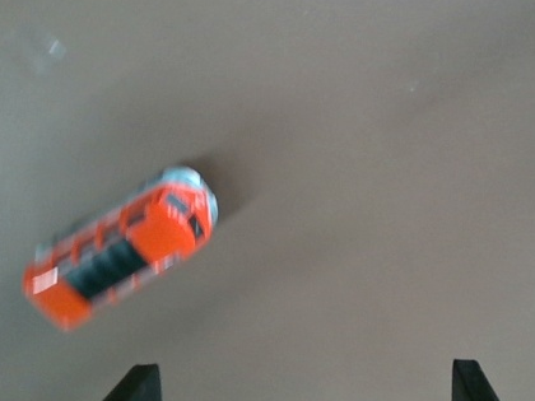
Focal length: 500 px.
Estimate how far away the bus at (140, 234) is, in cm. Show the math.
Physical size ~ 12.8 cm
Edge pixels: (31, 302), (210, 192)
Size in pixels = sqrt((210 - 31)**2 + (302 - 192)**2) = 210 px
Depth = focal length * physical size / size in pixels = 500 * 12.8 / 210 = 30.5 cm
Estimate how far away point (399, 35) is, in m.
0.34
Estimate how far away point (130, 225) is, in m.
0.30
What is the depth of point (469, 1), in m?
0.34
